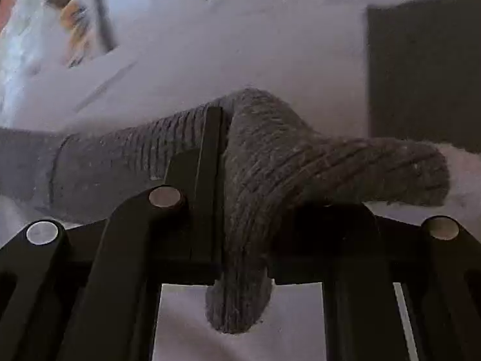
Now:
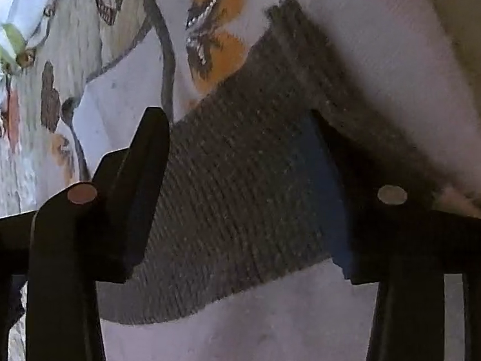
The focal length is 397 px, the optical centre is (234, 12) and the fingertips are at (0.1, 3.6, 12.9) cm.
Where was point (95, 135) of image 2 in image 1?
out of view
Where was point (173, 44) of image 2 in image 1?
out of view
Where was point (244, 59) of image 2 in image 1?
out of view
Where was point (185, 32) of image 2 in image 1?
out of view
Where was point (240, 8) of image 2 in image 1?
out of view
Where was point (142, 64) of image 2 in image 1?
out of view
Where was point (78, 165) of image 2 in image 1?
[96, 23]
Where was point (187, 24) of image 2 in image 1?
out of view
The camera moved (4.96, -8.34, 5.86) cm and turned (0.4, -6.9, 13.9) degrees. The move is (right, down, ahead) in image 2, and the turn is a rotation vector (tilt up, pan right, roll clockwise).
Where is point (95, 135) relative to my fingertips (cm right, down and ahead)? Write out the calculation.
In image 1: out of view, so can't triangulate
Depth by eye ≈ 24.4 cm
Right of the camera ≈ -9.2 cm
Down from the camera ≈ 8.2 cm
Offset = (right, down, depth) − fingertips = (-9.2, 8.2, 24.4) − (0.1, 3.6, 12.9) = (-9.3, 4.6, 11.5) cm
Between the fingers? no
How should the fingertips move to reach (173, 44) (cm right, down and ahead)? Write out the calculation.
In image 1: out of view, so can't triangulate
Depth by eye ≈ 19.8 cm
Right of the camera = (x − centre x) × depth / focal length = (173 − 234) × 19.8 / 397 = -3.0 cm
Down from the camera = (y − centre y) × depth / focal length = (44 − 12) × 19.8 / 397 = 1.6 cm
Offset = (right, down, depth) − fingertips = (-3.0, 1.6, 19.8) − (0.1, 3.6, 12.9) = (-3.1, -2.0, 6.9) cm
Between the fingers? no
